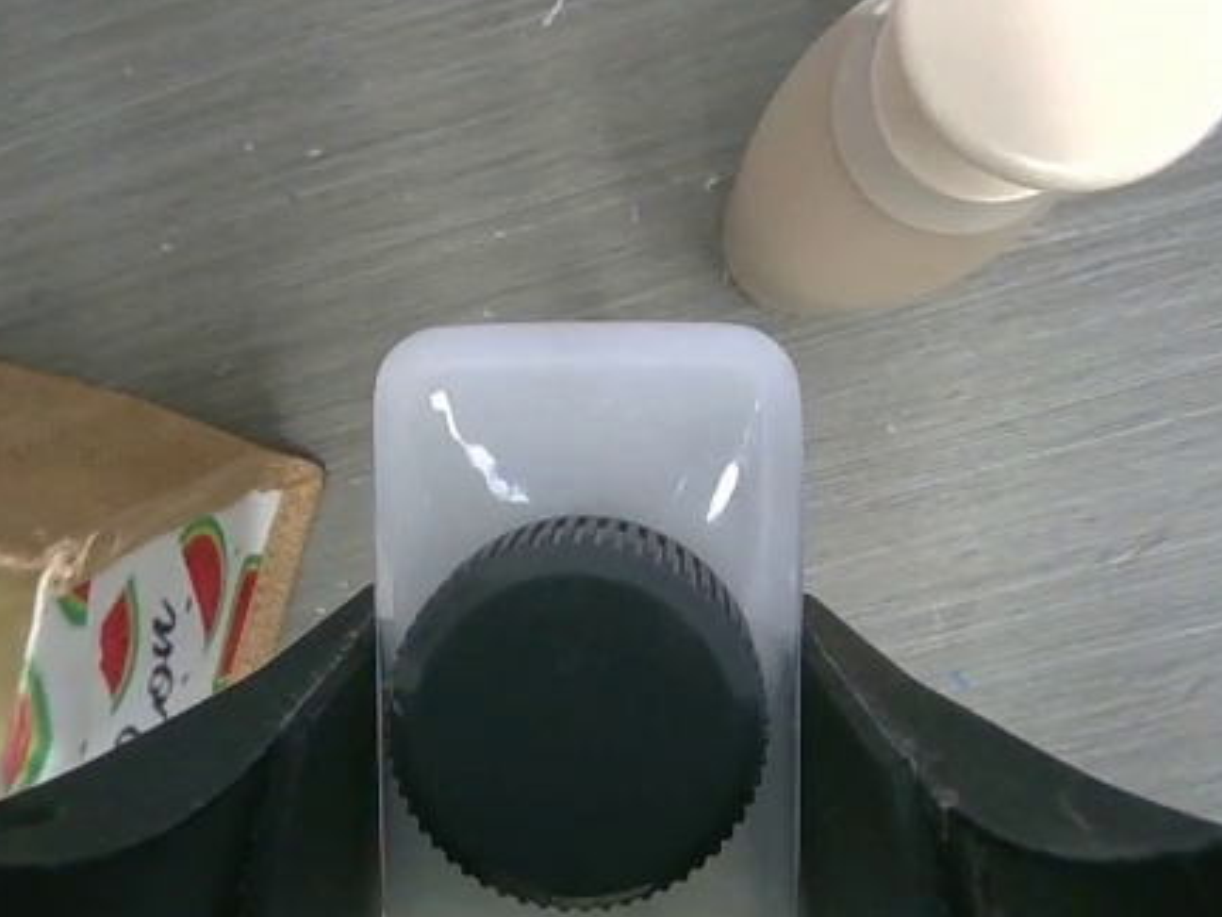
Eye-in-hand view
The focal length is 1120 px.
Jaw opening for the black ribbed screw cap (centimeters)? Reply in plain English.
Answer:
To grasp the black ribbed screw cap, the gripper must open about 3.5 centimetres.
Tell me the distance from the viewpoint to the black ribbed screw cap. Measure in centimeters. Reply in plain English.
Answer:
The estimated depth of the black ribbed screw cap from the camera is 10.0 centimetres.
Camera distance of the grey wood-grain desk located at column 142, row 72 (centimeters)? Reply in plain English.
Answer:
In this image, the depth of the grey wood-grain desk is roughly 35.4 centimetres.
